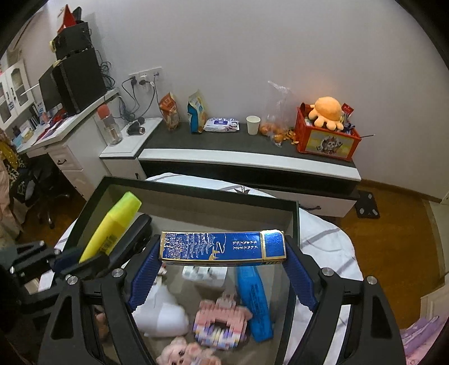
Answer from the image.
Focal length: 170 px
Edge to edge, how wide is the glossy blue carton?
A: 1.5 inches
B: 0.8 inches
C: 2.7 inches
B
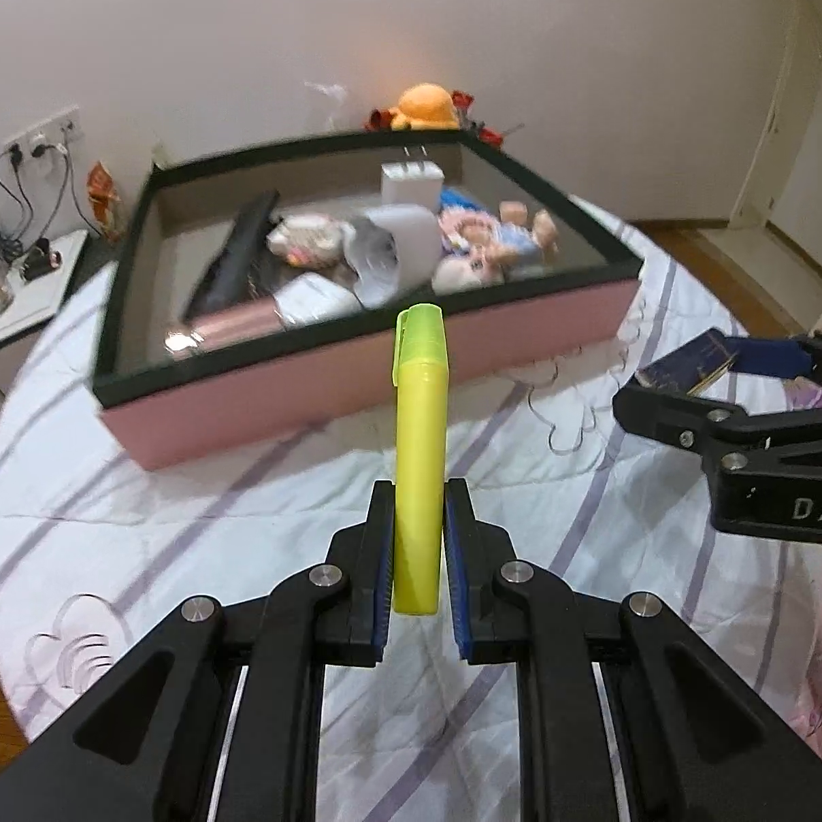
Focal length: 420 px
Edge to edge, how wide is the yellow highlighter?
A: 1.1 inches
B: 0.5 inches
B
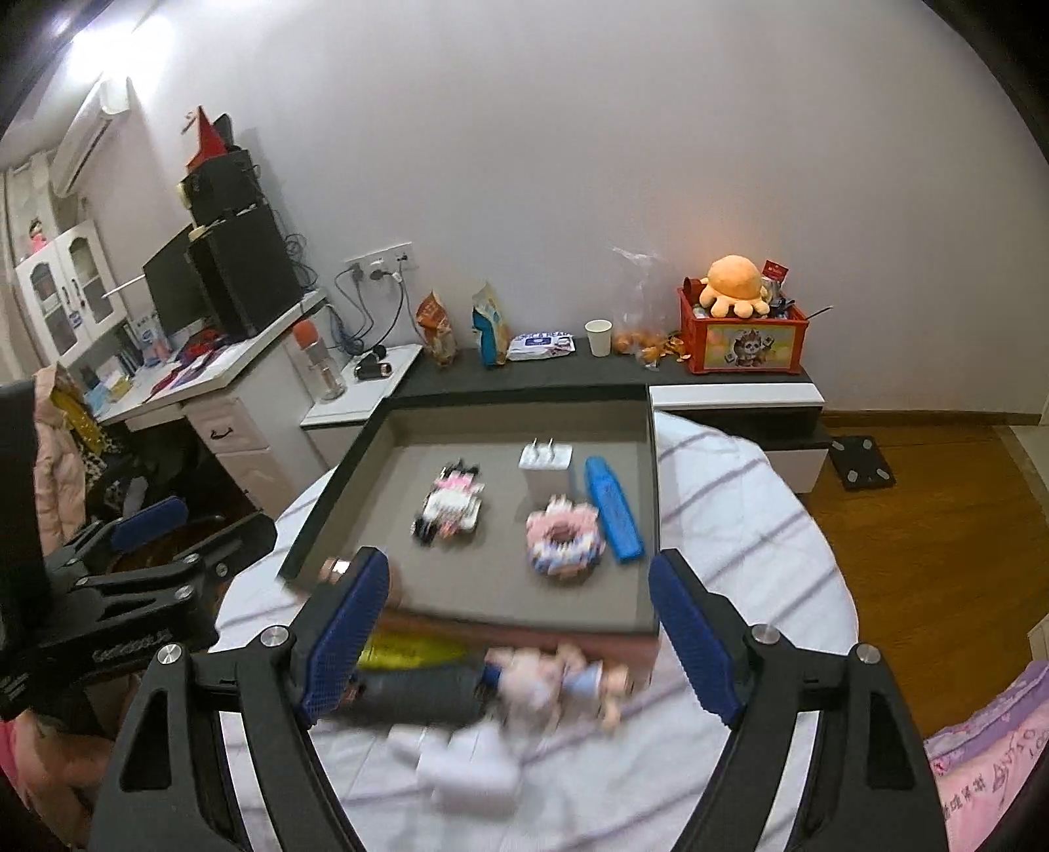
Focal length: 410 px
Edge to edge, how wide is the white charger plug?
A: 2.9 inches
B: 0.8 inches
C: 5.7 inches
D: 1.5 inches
D
